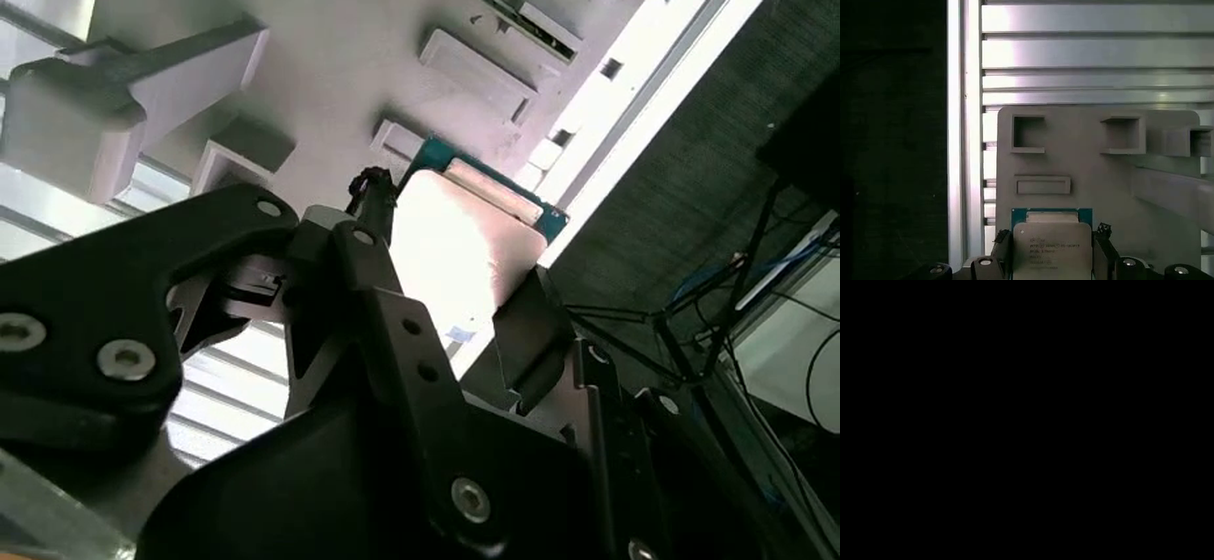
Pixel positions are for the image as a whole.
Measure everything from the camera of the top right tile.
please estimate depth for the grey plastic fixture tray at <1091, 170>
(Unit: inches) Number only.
11.4
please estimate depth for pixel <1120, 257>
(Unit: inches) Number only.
4.6
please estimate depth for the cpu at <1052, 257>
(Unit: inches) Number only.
5.8
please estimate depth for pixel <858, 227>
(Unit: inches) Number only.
44.8
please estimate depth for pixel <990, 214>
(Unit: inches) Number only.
11.6
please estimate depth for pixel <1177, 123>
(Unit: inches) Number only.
11.4
